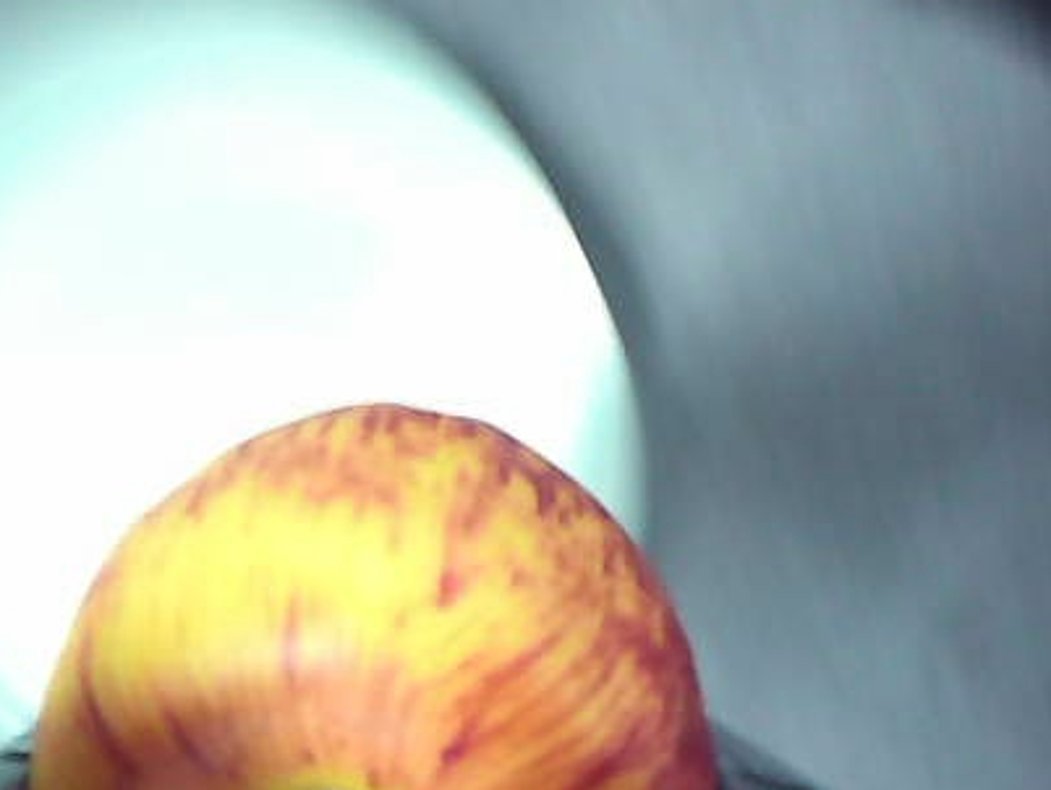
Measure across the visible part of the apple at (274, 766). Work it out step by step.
Actual size ≈ 7.0 cm
Opposite edges: (32, 764), (715, 772)
Size in the image = √((715 − 32)² + (772 − 764)²) = 683 px
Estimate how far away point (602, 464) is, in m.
0.254
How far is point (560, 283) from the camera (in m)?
0.257
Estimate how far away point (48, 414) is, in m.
0.294
